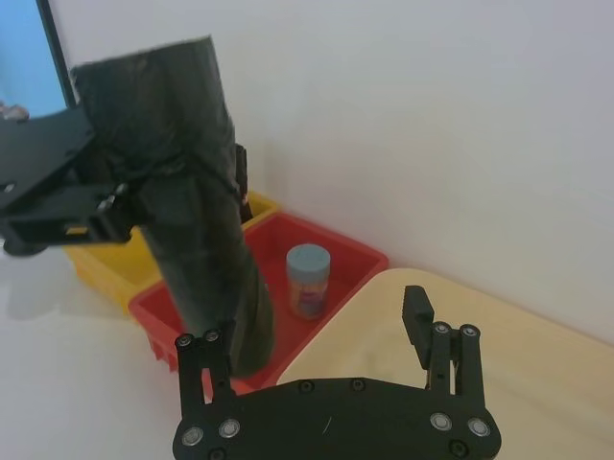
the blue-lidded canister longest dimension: 0.086 meters
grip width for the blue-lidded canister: 0.042 meters
